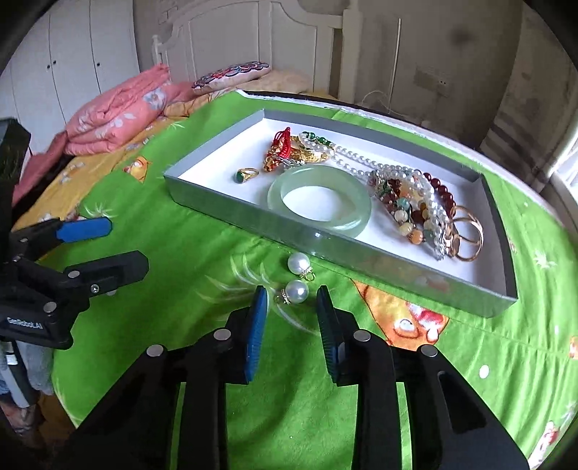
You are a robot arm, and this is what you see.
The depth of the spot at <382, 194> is 0.18 m.
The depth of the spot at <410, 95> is 0.74 m.
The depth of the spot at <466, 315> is 0.11 m.
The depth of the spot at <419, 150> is 0.21 m.
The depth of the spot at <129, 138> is 0.71 m.
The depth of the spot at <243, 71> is 0.72 m.
